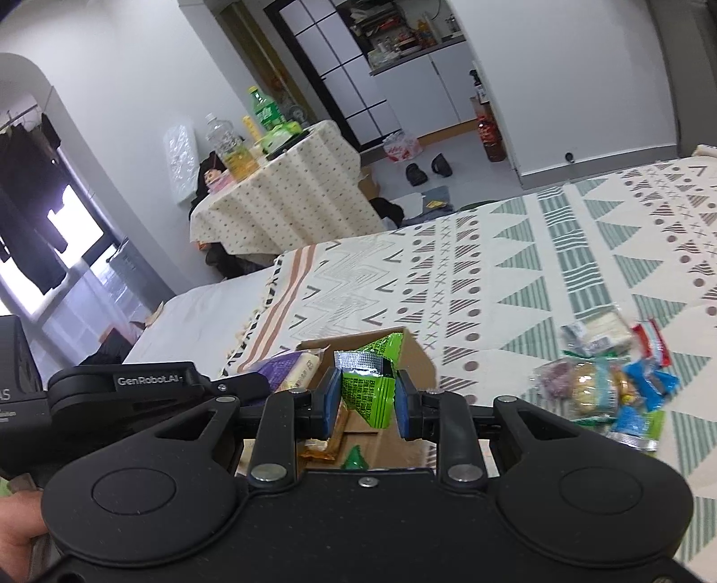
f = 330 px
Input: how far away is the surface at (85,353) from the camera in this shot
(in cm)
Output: 189.8 cm
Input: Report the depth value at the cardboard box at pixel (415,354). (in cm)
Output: 33.5 cm
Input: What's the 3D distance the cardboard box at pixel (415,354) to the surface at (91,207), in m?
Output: 3.014 m
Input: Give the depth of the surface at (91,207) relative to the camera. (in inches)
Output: 79.3 in
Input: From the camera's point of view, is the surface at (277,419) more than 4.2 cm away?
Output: yep
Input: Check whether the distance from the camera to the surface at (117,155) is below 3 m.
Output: yep
